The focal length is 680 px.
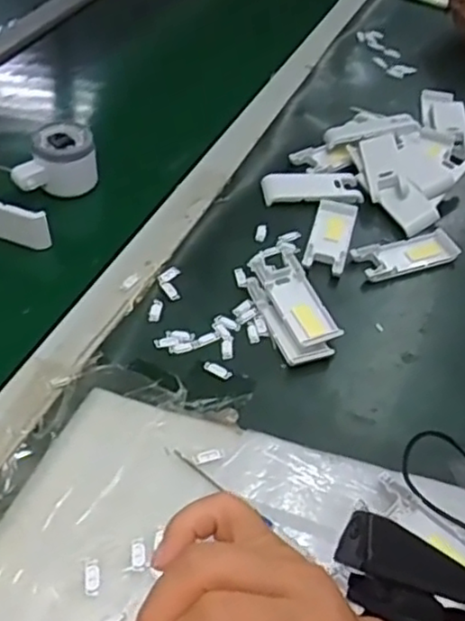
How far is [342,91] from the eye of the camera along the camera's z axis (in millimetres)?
866

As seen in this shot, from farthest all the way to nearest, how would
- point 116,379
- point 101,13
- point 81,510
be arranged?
1. point 101,13
2. point 116,379
3. point 81,510

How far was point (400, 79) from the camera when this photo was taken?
908mm

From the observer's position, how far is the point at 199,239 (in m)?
0.66

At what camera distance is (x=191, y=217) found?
684 millimetres

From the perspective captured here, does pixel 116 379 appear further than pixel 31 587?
Yes

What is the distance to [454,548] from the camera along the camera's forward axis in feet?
1.48

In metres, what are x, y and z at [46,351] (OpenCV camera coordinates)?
(-0.150, 0.034, 0.554)

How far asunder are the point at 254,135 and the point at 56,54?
86.7 centimetres

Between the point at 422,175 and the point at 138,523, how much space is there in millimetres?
472

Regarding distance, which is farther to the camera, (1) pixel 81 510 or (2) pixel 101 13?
(2) pixel 101 13

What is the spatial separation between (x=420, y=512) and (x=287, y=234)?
1.036 feet

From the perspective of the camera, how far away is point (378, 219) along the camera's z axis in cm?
70.7

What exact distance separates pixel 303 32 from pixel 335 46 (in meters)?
0.08

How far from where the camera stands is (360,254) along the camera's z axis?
0.66m

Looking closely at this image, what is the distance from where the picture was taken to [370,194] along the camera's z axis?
0.72 m

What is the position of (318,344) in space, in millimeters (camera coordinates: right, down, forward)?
(73, 29, 572)

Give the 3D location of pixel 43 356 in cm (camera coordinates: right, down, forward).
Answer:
(-15.1, 3.8, 54.9)

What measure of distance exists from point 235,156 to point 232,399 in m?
0.32

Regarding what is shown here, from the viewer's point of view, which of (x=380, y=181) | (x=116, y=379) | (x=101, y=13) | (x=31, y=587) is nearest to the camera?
(x=31, y=587)

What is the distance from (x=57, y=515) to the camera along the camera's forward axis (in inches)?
17.53

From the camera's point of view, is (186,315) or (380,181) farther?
(380,181)

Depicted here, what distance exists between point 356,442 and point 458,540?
0.331ft
